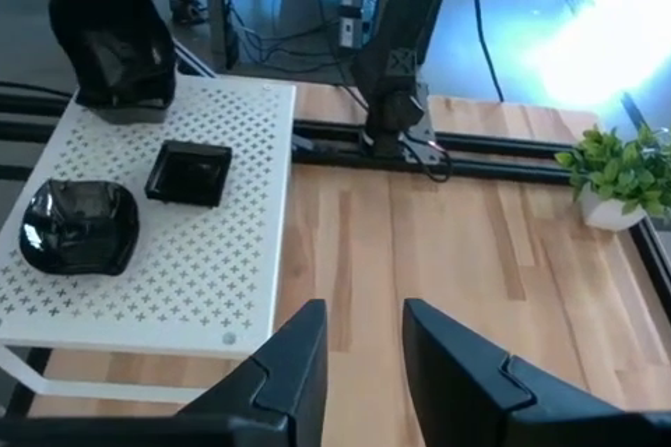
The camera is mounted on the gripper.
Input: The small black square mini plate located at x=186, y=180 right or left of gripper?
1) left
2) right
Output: 1
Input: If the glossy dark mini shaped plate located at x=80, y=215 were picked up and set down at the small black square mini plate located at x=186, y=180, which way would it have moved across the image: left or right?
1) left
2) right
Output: 2
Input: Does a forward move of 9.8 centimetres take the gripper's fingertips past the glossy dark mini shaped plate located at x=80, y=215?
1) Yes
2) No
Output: 2
